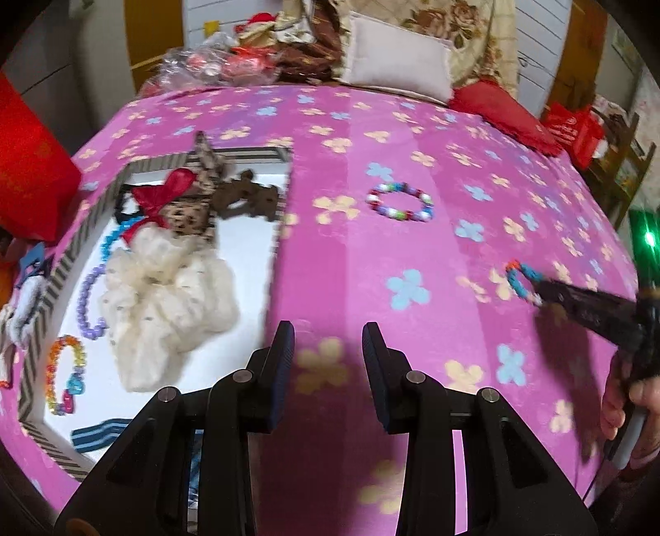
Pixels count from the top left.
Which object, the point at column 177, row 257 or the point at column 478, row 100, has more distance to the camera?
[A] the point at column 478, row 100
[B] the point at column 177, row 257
A
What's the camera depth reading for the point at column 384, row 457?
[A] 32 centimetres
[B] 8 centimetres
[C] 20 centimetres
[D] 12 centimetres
D
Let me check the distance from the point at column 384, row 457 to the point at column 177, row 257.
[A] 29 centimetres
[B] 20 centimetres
B
